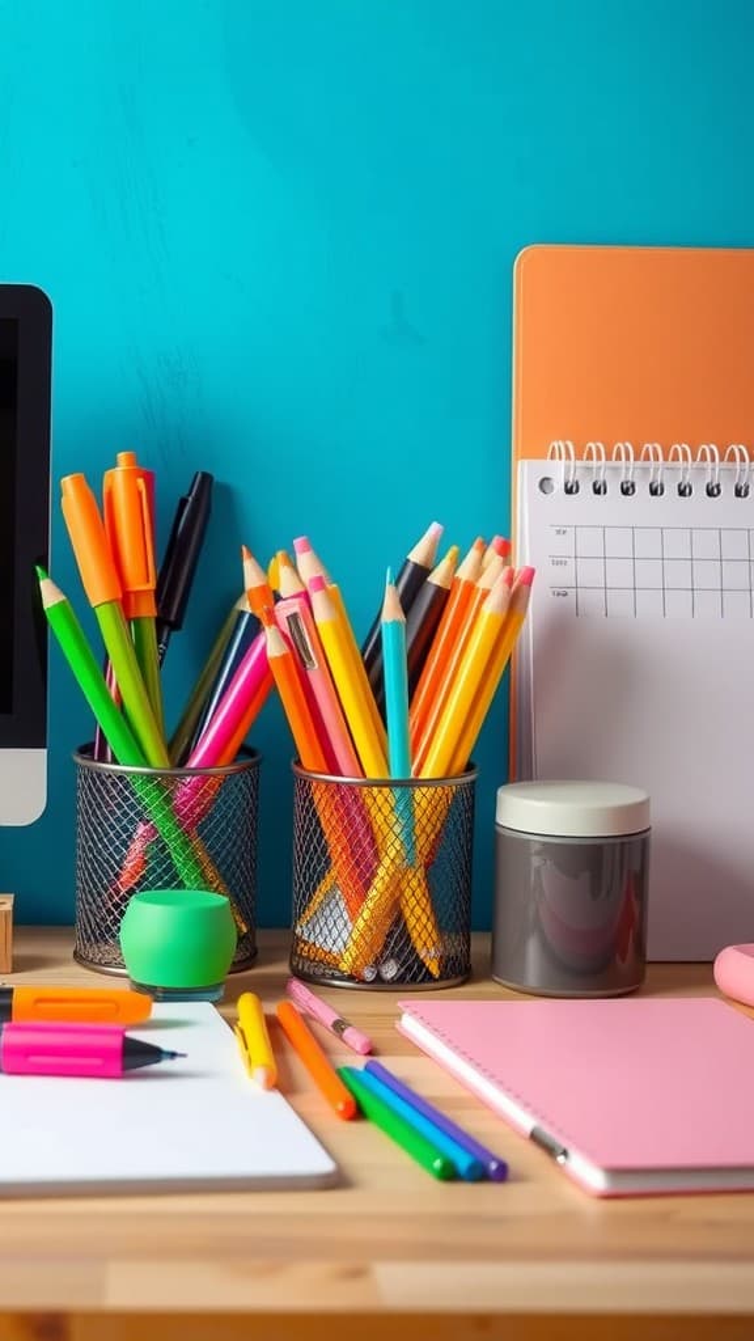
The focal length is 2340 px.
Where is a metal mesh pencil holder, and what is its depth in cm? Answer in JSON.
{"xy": [162, 845], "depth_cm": 101.9}
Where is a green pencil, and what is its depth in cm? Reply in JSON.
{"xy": [117, 728], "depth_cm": 101.7}
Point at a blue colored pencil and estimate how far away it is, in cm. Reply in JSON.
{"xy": [397, 706], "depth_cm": 100.7}
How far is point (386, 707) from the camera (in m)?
1.02
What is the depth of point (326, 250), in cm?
111.9
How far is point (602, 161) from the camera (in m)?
1.13
